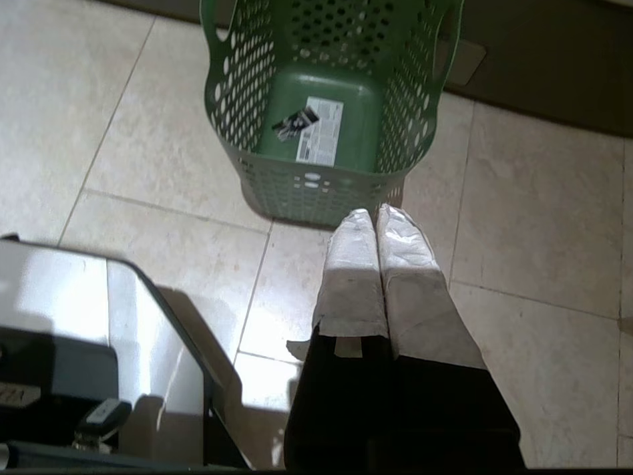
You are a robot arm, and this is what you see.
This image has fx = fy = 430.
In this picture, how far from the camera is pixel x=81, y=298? Approx. 482 millimetres.
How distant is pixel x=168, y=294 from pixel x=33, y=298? Approx. 274 millimetres.
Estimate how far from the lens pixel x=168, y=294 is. Approx. 744 millimetres.
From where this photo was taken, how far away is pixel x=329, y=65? Approx. 849 millimetres.
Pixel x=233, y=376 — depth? Approx. 716 millimetres.
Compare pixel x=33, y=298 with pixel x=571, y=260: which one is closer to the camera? Pixel x=33, y=298.
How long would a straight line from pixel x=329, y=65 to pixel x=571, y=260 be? Approx. 611 millimetres.
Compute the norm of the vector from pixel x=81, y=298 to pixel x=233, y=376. Approx. 309 millimetres.
